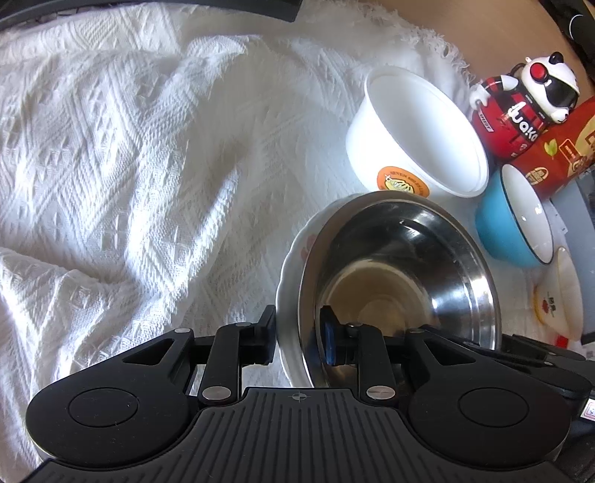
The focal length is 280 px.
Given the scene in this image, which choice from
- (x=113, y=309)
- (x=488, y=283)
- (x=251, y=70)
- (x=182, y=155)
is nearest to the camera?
(x=113, y=309)

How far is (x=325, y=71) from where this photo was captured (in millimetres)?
255

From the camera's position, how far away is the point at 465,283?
0.193 metres

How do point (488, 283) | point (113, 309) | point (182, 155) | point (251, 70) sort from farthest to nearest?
1. point (251, 70)
2. point (488, 283)
3. point (182, 155)
4. point (113, 309)

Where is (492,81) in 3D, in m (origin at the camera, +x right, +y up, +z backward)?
(0.269, 0.226, -0.263)

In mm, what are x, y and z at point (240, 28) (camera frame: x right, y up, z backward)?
(-55, 203, -198)

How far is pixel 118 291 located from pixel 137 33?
0.709ft

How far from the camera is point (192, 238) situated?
0.161 metres

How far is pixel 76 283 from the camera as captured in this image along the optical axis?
0.417ft

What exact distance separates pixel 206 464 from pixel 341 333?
0.240 feet

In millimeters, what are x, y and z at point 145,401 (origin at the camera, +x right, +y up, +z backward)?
(-36, -37, -51)

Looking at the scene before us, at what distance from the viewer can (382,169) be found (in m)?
0.215

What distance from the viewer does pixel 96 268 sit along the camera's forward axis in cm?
14.2

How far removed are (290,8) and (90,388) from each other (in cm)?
28.6

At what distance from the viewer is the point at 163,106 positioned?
157 millimetres

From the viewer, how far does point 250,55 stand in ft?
0.645

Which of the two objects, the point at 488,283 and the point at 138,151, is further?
the point at 488,283

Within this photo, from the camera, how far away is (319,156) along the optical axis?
0.249m

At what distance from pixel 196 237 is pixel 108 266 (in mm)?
63

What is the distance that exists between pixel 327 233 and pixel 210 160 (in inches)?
3.75

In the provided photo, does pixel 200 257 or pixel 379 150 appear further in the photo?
pixel 379 150

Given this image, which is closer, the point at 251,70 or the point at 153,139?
the point at 153,139

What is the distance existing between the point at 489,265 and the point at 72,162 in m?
0.433
